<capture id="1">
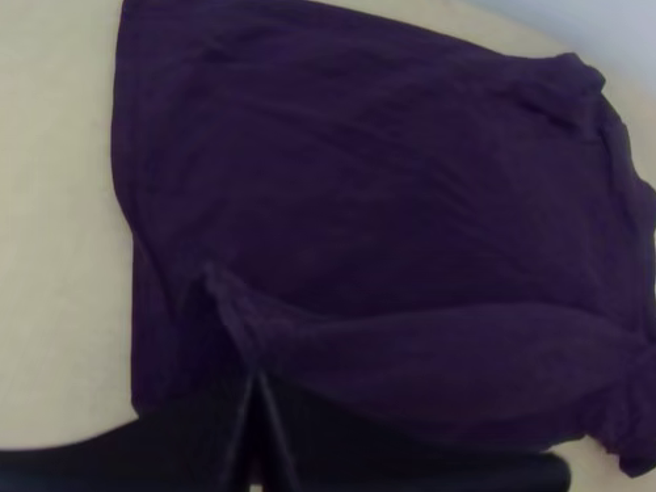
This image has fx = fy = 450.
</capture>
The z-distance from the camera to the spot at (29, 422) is 19.9cm.
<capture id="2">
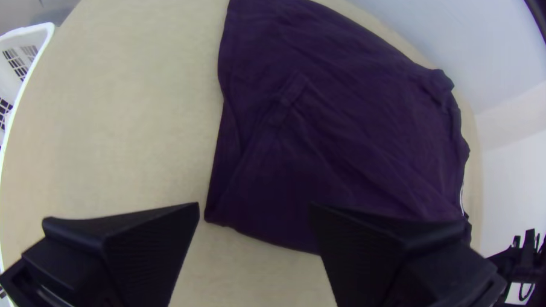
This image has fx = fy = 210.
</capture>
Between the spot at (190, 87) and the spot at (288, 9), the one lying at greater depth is the spot at (288, 9).
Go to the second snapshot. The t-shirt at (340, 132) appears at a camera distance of 23.1cm.
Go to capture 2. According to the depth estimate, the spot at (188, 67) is 19.4cm from the camera.
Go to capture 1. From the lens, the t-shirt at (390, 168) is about 33.5cm away.
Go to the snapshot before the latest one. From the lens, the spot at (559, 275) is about 36.6cm away.
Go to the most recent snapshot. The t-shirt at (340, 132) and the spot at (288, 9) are 19.7cm apart.
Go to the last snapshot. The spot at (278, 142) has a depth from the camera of 20.2cm.
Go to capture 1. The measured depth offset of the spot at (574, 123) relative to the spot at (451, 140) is 8.2cm.
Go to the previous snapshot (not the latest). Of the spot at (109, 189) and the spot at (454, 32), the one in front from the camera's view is the spot at (109, 189).
